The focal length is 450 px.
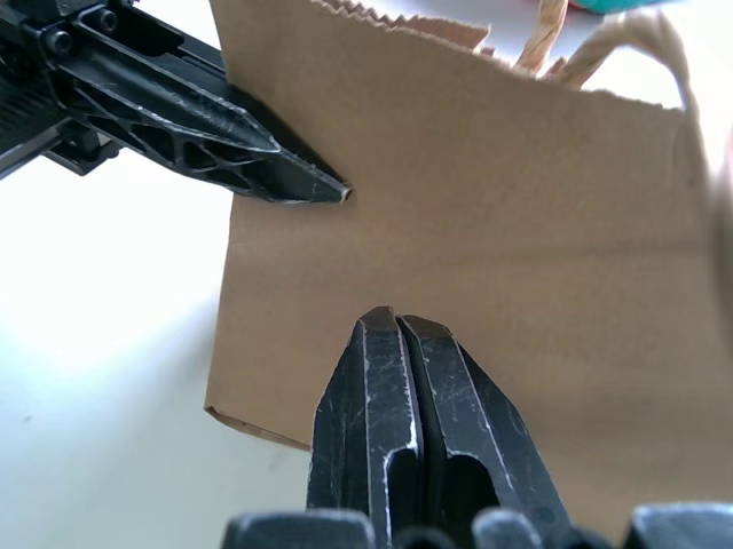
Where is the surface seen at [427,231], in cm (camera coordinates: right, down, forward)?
(1.6, -1.0, 10.7)

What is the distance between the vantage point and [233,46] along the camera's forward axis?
11.0 centimetres

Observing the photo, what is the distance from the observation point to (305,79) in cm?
10.3

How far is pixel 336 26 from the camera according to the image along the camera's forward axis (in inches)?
3.60

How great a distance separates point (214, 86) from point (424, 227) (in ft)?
0.21

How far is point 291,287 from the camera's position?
131mm

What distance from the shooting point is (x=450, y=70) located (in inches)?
3.33

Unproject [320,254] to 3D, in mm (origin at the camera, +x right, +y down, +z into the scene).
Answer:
(-11, -5, 124)

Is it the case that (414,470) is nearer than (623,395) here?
Yes

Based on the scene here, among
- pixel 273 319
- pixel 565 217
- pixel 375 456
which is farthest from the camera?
pixel 273 319

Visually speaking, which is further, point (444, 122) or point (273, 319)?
point (273, 319)

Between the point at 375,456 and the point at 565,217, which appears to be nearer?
the point at 375,456

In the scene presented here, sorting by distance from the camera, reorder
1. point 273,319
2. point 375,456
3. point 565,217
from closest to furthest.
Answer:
point 375,456 < point 565,217 < point 273,319

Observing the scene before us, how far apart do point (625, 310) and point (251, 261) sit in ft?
0.32

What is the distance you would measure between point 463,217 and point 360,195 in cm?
2.7

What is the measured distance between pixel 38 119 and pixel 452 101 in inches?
4.16

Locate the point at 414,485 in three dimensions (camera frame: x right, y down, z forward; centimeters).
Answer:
(0.7, 2.8, 5.9)

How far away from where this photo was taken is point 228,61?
0.11 meters

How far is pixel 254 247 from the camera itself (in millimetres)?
131

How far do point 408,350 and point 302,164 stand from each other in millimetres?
55

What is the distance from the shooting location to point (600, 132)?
7.7cm

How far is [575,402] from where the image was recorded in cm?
9.9
